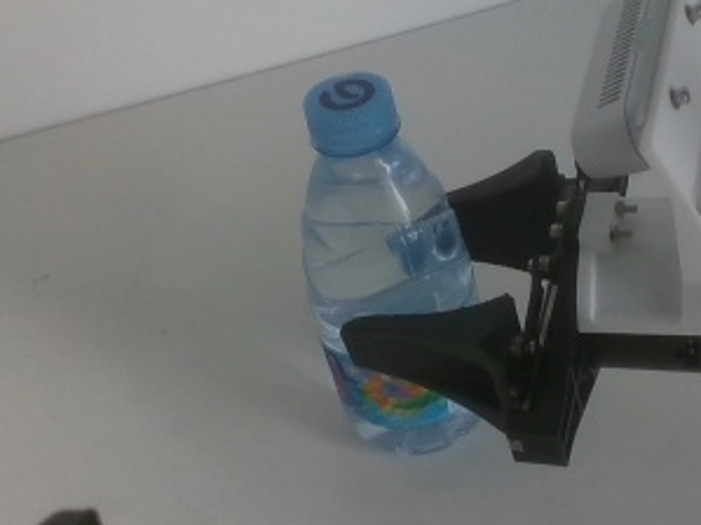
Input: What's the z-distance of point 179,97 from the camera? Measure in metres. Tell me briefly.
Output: 0.639 m.
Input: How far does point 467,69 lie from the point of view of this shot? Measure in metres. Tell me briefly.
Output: 0.643 m.
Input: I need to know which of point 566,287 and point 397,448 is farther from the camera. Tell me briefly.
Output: The farther one is point 397,448.
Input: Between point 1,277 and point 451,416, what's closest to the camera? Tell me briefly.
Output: That would be point 451,416.
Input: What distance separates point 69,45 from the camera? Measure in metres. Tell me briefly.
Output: The depth is 0.588 m.
